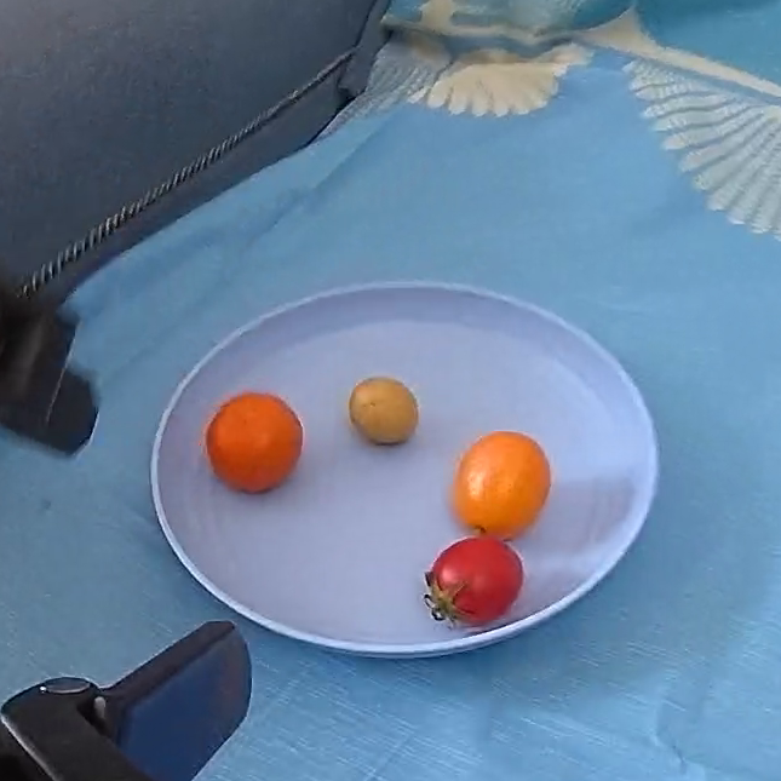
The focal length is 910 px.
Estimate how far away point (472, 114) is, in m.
0.555
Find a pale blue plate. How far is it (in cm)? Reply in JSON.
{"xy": [325, 561], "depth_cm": 32.2}
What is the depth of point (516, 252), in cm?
47.1
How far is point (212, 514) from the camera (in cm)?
33.1
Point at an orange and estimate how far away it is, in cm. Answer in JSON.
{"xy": [251, 440], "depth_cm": 33.4}
